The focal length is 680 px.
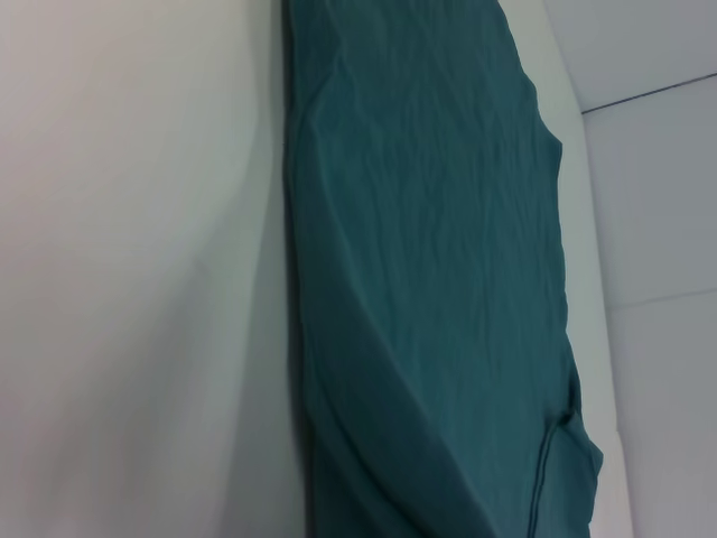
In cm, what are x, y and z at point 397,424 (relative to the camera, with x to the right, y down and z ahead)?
(1.7, 5.4, 24.7)

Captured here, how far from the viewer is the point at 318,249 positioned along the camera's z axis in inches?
10.26

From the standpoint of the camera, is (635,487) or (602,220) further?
(602,220)

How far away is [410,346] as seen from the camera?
334 millimetres

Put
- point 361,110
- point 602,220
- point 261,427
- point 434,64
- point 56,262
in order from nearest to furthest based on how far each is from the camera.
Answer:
point 56,262, point 261,427, point 361,110, point 434,64, point 602,220

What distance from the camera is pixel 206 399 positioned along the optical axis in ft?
0.66

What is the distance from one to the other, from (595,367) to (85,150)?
2.551 ft

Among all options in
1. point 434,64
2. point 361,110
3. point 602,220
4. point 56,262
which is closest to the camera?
point 56,262

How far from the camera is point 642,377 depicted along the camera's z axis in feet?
3.08

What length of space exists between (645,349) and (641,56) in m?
0.48

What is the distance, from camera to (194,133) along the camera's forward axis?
221mm

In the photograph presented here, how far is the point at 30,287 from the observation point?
15.7cm

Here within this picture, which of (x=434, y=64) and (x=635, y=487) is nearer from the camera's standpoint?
(x=434, y=64)

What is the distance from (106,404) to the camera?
0.17 meters

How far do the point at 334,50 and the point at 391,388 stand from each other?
0.497 ft

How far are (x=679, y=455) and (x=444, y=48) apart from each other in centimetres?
64.0

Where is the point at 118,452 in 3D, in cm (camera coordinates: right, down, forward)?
(-5.7, 4.4, 17.0)

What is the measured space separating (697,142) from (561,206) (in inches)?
14.72

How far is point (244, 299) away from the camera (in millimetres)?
228

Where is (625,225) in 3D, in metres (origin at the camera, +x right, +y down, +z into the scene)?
(0.427, -0.074, 1.068)

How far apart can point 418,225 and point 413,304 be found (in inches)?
2.05

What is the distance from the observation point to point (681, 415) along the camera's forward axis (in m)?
0.89

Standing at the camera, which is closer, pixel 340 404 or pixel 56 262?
pixel 56 262
